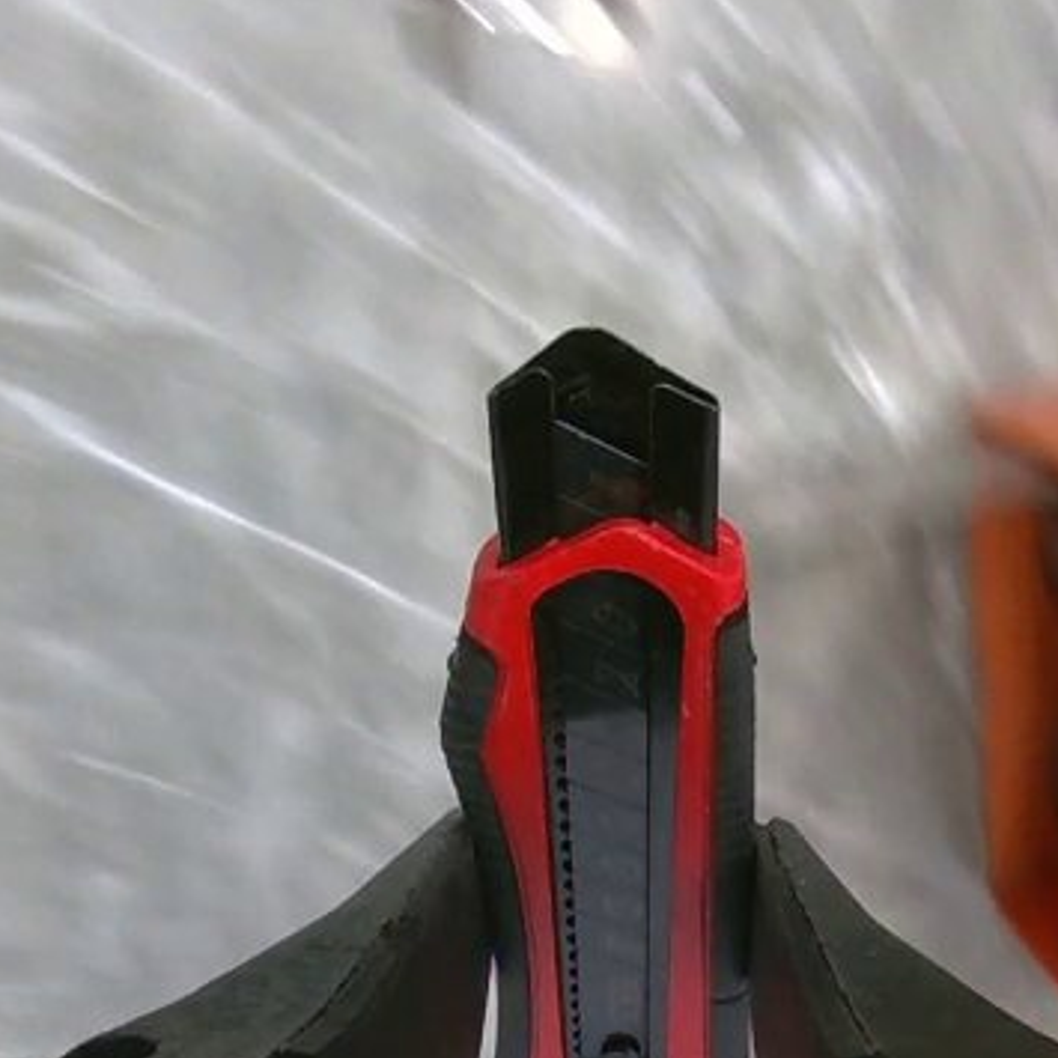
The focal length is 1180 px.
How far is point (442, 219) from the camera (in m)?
0.27
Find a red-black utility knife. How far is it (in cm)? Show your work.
Position in the image: (600, 704)
Opposite edges: (463, 807), (752, 807)
Apparent size = 752 − 463 = 289 px
Actual size ≈ 3.2 cm
Distance = focal length × actual size / apparent size = 1180 × 3.2 / 289 = 13.1 cm
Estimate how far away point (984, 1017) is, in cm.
8.3
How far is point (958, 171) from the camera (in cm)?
28.7
